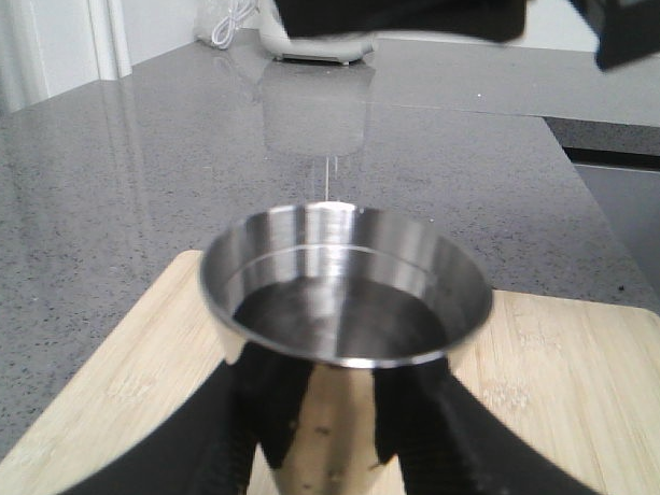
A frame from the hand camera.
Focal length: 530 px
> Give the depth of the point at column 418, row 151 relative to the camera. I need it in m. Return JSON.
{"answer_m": 0.560}
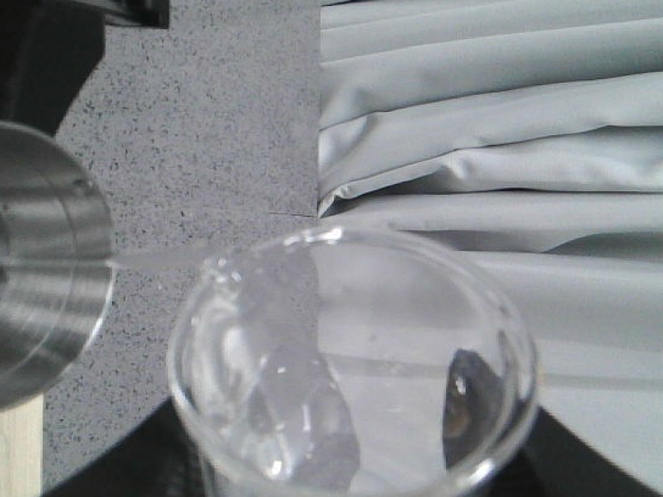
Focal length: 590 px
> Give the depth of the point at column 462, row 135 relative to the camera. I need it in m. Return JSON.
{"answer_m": 0.500}
